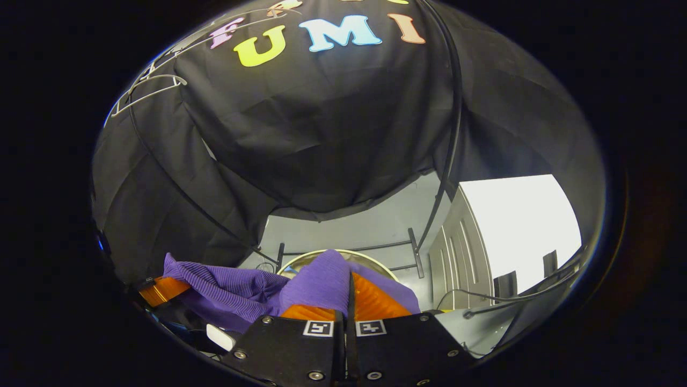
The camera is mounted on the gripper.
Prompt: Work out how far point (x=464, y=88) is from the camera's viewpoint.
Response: Depth: 56.3 centimetres.

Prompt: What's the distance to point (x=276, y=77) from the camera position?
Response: Close to 55.9 centimetres.

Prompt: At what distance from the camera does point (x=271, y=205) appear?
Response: It's 112.1 centimetres away.

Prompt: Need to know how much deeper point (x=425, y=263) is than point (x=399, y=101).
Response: 13.4 centimetres more distance.

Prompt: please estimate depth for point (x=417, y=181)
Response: About 118.6 centimetres from the camera.

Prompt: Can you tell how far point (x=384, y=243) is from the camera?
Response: Roughly 96.7 centimetres from the viewpoint.

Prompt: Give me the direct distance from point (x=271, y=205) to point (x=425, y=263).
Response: About 106.9 centimetres, straight-line.

